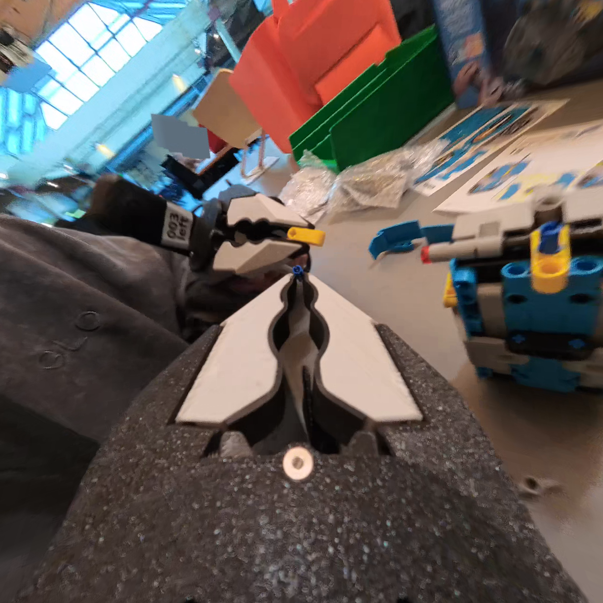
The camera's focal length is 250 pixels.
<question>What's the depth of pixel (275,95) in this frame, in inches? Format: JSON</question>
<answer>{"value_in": 24.1}</answer>
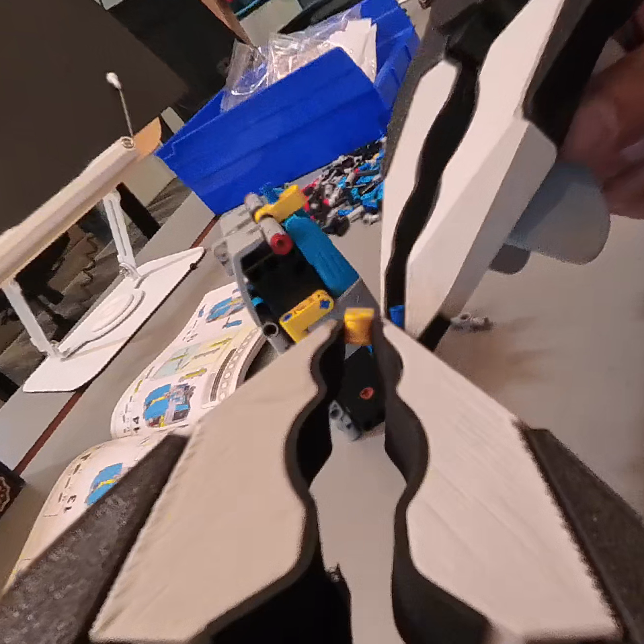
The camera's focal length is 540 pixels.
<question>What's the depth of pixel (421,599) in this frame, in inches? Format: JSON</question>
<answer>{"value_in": 2.6}</answer>
